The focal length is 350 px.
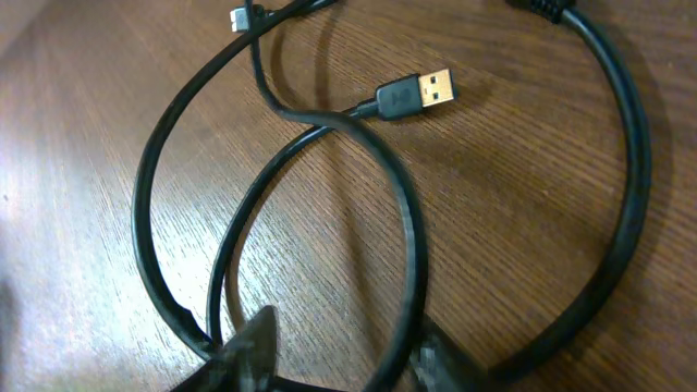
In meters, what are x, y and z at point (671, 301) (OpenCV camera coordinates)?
(0.084, 0.027, 0.091)

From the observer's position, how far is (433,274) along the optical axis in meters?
0.121

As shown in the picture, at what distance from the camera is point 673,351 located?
8.7 centimetres

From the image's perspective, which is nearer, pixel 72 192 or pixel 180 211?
pixel 180 211

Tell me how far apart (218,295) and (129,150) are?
0.496 ft

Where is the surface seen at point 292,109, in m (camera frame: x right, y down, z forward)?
(-0.028, -0.045, 0.186)

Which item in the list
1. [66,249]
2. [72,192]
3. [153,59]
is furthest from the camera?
[153,59]

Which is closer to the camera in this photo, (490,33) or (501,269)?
(501,269)

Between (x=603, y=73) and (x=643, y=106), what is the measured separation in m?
0.018

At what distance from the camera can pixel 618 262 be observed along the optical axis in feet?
0.316

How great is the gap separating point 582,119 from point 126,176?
255mm

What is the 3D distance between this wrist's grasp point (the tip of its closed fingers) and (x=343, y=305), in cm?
3.7

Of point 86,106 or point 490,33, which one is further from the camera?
point 86,106

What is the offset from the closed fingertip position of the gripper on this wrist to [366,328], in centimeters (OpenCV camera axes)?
(0.8, 1.2, 2.9)

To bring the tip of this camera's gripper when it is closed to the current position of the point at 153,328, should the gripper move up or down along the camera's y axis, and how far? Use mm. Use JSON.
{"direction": "down", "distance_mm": 30}

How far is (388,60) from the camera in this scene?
0.169 m

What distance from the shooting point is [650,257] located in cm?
9.6

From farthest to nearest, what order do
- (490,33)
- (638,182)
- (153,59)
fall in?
1. (153,59)
2. (490,33)
3. (638,182)

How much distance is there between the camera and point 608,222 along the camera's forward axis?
0.340ft

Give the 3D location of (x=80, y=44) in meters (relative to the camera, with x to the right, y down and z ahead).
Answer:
(-0.295, -0.169, 0.389)

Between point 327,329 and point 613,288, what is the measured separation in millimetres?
90

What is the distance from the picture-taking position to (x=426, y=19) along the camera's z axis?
169 millimetres

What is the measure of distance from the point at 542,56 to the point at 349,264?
0.109 m

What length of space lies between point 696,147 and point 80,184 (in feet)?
1.111

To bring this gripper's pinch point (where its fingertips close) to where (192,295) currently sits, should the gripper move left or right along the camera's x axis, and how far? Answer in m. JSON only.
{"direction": "left", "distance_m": 0.072}

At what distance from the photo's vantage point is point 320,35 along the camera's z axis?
0.657 ft

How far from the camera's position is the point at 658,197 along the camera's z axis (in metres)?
0.101
